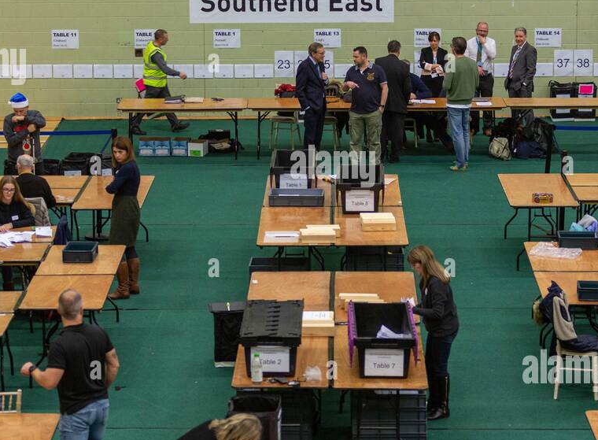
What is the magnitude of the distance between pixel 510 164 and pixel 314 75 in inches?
129

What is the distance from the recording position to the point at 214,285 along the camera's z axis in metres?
13.1

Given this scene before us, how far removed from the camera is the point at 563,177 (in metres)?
14.2

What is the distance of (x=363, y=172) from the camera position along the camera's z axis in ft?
42.8

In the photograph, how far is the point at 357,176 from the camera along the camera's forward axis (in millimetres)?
13030

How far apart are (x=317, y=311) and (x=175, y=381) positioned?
5.02ft

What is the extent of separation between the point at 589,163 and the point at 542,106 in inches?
47.6

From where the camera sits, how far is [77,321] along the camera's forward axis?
25.9 feet

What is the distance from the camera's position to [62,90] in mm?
21636

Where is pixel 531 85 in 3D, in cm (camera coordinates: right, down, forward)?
(376, -217, 2016)

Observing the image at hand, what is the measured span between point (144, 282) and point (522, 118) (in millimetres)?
8337

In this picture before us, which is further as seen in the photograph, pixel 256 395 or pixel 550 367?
pixel 550 367

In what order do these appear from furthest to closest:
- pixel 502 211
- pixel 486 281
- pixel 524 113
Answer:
pixel 524 113 → pixel 502 211 → pixel 486 281

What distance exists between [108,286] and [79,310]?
9.37 ft

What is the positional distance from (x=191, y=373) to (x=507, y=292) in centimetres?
366

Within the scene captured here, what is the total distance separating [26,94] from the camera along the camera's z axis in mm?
21544

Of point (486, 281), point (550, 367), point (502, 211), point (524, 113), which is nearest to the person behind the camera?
point (550, 367)

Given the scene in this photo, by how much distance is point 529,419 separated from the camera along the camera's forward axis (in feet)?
32.2

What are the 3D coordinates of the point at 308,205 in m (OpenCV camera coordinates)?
(0.09, -0.16, 13.09)

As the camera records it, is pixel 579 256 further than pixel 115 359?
Yes

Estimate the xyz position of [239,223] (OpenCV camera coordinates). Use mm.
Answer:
(-726, 48, 15379)

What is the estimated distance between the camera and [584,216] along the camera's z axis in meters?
13.3

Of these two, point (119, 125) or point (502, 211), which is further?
point (119, 125)
